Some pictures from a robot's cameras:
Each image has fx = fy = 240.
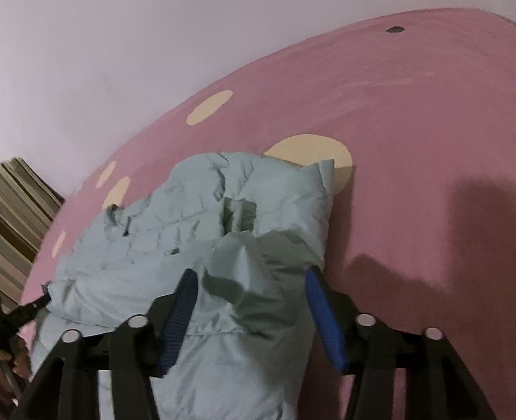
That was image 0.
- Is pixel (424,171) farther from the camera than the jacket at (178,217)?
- no
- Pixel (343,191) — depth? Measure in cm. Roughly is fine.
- Depth: 18 cm.
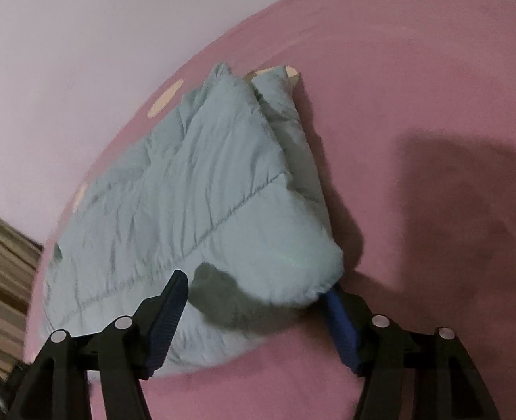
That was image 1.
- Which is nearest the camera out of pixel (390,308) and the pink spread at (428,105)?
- Looks like pixel (390,308).
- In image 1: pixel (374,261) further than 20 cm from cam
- no
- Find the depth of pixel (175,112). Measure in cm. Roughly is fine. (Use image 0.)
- Close to 56 cm.
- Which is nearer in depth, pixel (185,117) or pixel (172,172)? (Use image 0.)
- The closer one is pixel (172,172).
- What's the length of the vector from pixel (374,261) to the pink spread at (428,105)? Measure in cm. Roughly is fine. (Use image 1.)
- Estimated: 11 cm.
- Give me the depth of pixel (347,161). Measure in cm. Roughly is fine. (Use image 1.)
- The camera is 13 cm from pixel (347,161).
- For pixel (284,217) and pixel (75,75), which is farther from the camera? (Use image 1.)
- Pixel (75,75) sits farther back.
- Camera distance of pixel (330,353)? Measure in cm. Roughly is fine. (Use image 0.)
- About 7 cm from the camera.
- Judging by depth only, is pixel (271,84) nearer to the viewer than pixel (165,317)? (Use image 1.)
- no
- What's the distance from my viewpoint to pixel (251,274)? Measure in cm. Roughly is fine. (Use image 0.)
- It's 12 cm away.
